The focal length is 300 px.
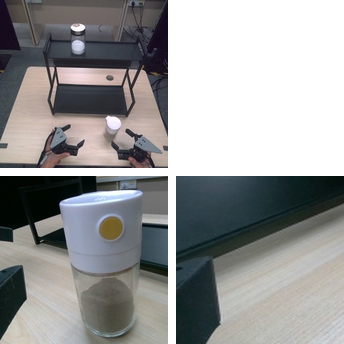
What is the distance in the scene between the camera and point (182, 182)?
0.318 metres

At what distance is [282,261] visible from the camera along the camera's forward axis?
0.228 metres

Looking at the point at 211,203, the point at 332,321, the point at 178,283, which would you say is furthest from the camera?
the point at 211,203

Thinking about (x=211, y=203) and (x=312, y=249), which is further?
(x=211, y=203)

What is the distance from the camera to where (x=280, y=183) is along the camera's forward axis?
12.12 inches

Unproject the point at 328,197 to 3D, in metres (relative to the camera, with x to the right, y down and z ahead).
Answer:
(0.063, -0.059, 0.268)

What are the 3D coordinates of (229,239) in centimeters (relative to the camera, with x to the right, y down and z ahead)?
(-2.1, -1.5, 22.6)

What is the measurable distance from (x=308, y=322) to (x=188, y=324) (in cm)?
11.1

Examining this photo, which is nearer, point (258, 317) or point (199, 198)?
point (258, 317)

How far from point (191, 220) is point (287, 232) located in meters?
0.078

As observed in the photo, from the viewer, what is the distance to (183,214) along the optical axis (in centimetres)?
26.5

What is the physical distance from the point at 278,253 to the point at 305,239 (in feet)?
0.097

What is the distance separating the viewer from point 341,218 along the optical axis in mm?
270

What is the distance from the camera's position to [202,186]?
1.013 ft

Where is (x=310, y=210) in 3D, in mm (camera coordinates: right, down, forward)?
(48, -48, 280)

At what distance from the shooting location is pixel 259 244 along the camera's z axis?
24.4 cm

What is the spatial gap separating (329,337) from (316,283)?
47 mm

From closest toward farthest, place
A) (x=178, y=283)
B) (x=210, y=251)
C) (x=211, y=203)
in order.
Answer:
1. (x=178, y=283)
2. (x=210, y=251)
3. (x=211, y=203)

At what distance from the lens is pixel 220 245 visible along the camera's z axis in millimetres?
222

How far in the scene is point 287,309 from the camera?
192 mm

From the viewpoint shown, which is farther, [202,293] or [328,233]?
[328,233]

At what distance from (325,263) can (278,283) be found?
0.042 meters

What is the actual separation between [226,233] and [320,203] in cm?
9.1
